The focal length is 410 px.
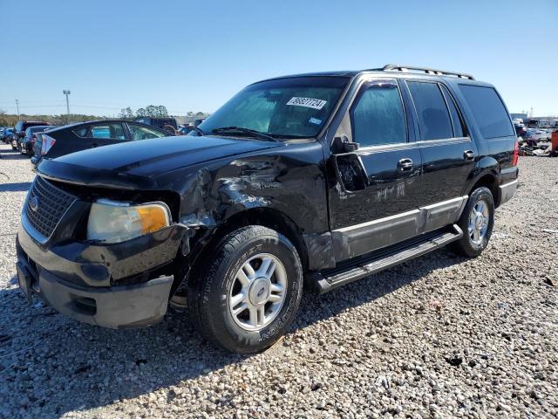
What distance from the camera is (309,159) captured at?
9.59 ft

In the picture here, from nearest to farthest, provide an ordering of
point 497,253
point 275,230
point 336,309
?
point 275,230
point 336,309
point 497,253

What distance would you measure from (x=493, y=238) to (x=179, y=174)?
4903 mm

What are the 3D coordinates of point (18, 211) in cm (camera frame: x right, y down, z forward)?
(-449, 4, 702)

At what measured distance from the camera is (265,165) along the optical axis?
2699 millimetres

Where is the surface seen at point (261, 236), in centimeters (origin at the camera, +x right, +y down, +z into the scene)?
(-11, 17, 264)

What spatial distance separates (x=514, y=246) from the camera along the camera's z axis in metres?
5.29

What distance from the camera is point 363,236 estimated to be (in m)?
3.33

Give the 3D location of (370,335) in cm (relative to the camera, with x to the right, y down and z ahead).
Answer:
(70, 95, 308)

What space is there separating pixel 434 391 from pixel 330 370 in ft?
2.06

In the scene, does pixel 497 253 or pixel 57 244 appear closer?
pixel 57 244

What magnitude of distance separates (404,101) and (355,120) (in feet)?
2.71

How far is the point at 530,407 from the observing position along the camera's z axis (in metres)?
2.31

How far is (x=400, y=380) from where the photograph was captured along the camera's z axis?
8.33 feet

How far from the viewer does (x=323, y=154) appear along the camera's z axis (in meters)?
3.02

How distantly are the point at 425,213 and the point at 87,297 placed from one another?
3.05 meters

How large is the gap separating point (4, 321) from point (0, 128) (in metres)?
66.1

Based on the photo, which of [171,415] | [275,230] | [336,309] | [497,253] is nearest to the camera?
[171,415]

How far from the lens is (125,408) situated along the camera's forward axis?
7.47 ft

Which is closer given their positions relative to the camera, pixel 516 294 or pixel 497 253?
pixel 516 294

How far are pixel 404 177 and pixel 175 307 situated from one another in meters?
2.24

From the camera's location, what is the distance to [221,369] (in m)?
2.63

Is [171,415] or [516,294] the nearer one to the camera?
[171,415]
